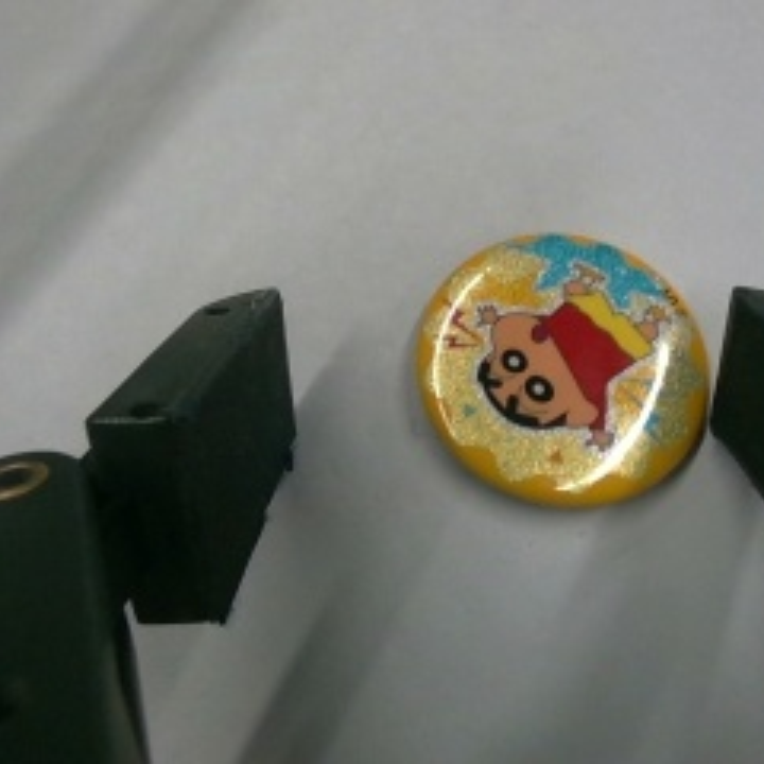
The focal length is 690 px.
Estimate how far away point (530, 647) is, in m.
0.09
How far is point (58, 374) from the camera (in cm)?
10.3
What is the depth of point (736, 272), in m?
0.11
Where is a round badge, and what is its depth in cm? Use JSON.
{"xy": [558, 345], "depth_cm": 10.0}
